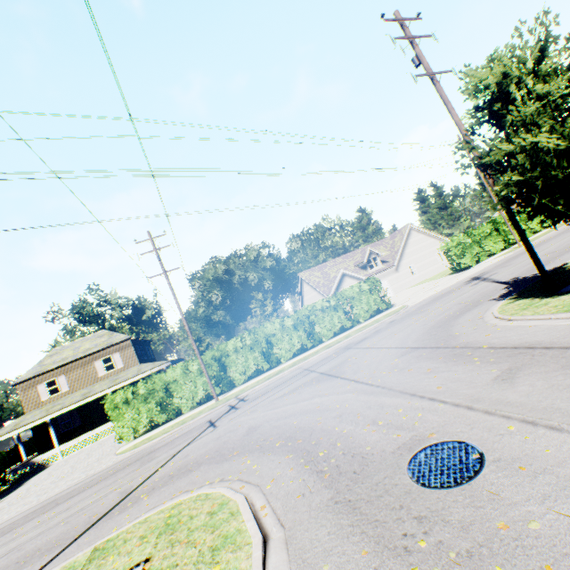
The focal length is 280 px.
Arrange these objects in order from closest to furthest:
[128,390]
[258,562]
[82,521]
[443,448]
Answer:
1. [258,562]
2. [443,448]
3. [82,521]
4. [128,390]

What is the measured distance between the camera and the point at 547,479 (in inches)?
133

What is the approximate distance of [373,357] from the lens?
39.1ft

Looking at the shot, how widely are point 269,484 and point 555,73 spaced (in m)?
11.5

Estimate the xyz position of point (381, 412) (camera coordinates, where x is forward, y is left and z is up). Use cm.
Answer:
(687, -233, -308)

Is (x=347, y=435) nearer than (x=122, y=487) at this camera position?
Yes

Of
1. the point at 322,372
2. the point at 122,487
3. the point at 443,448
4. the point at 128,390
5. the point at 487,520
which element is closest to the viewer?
the point at 487,520

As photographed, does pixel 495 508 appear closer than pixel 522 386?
Yes

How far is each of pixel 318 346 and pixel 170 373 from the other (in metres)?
10.4

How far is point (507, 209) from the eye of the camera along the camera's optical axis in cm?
1025

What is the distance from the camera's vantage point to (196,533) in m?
5.28

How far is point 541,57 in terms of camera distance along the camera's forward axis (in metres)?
6.88

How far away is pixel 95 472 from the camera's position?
553 inches

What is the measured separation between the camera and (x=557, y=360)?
5.76 meters

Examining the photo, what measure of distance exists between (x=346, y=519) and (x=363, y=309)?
20329mm

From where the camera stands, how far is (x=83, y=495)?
11.2 meters

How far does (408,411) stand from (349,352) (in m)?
8.75

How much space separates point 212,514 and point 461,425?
200 inches

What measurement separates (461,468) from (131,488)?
10339mm

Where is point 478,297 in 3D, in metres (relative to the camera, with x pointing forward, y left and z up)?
(14.09, -9.58, -0.64)

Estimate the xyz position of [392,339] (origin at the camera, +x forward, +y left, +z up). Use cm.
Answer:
(1350, -508, -259)

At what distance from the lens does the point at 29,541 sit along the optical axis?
900cm

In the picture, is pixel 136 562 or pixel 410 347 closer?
pixel 136 562
